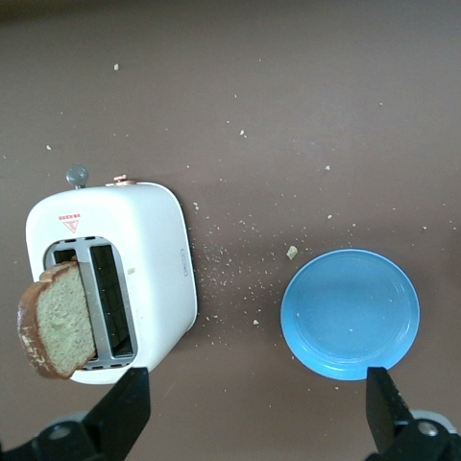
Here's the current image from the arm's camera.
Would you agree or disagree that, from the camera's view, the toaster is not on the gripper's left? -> Disagree.
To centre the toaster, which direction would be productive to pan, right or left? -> Left.
